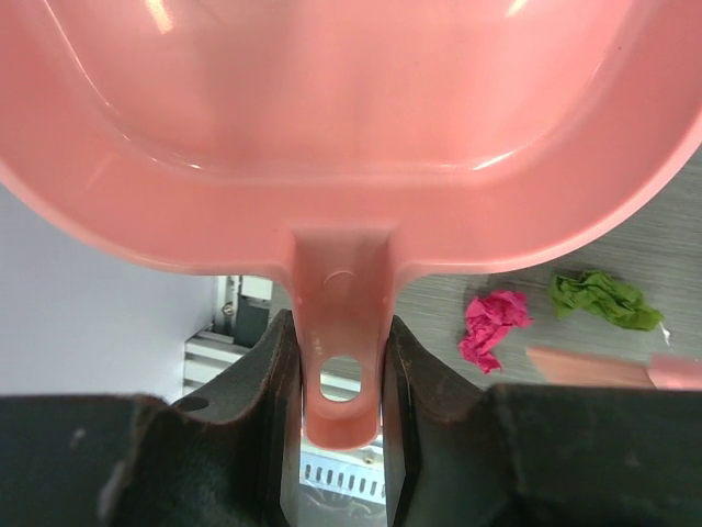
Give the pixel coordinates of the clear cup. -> Not in frame.
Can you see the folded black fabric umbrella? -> No.
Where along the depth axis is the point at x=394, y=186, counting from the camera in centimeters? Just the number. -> 11.5
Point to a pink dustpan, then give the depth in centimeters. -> x=351, y=132, 10.9 cm
